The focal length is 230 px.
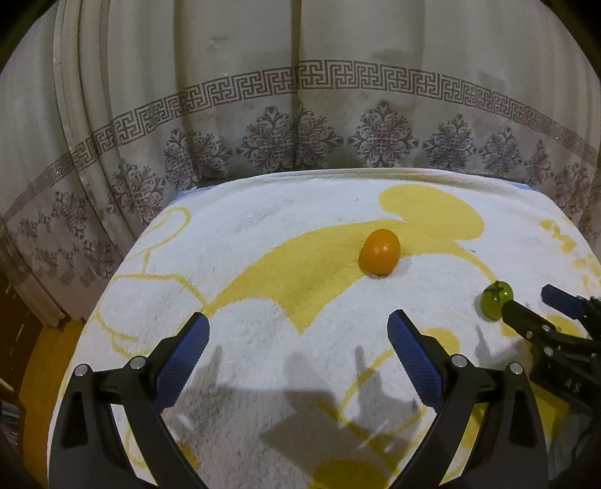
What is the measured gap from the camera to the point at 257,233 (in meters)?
0.25

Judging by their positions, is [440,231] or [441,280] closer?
[441,280]

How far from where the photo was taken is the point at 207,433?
0.361ft

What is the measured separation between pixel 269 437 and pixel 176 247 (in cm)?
22.8

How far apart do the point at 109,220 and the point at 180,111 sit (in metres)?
0.25

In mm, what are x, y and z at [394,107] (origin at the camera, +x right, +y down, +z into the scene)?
(171, -249, 331)

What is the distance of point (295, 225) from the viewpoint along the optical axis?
0.26 m

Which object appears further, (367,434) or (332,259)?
(332,259)

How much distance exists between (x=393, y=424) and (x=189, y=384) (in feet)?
0.48

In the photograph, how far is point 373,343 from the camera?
158 mm

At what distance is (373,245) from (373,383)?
115mm

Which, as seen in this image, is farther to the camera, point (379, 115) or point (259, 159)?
point (259, 159)

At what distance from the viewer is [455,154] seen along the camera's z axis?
36.7cm

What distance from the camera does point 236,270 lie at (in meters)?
0.22

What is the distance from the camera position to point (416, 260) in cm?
21.2

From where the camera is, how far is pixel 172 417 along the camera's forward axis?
0.378ft

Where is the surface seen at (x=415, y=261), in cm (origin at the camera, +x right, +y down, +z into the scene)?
(11.7, 1.4, 21.0)

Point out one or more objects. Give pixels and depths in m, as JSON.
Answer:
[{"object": "small orange fruit", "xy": [379, 251], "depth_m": 0.193}]
